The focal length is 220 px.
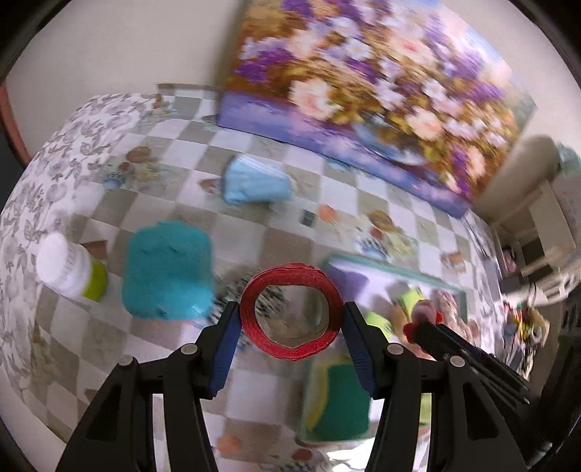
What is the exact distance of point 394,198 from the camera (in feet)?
1.276

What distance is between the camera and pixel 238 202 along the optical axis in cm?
29.3

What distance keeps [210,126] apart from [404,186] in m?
0.400

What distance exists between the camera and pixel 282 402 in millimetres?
213

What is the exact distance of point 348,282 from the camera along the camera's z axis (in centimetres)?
25.5

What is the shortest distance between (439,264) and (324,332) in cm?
35.8

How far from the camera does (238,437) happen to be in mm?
182

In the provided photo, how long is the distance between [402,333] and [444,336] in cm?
14.1

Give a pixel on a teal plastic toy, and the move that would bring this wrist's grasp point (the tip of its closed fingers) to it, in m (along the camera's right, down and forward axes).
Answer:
(167, 269), offset (-0.098, -0.019, 0.028)

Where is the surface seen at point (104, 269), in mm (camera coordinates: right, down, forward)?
(-220, 24, 197)

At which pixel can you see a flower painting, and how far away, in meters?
(363, 91), 0.282 meters

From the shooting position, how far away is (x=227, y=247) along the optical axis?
0.272 m

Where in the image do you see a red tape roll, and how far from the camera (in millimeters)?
[250,312], 114 millimeters

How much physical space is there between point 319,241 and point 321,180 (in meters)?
0.116

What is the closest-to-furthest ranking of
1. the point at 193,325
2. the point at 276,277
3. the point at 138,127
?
the point at 276,277
the point at 193,325
the point at 138,127

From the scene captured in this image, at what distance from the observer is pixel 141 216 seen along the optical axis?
0.255 metres

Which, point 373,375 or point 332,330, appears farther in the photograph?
point 332,330

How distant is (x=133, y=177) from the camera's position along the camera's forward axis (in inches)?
10.76

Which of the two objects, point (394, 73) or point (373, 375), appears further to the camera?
point (394, 73)

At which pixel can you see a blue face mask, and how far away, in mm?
(254, 181), 290 mm

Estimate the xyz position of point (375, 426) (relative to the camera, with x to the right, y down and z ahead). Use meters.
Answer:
(0.117, 0.242, 0.215)
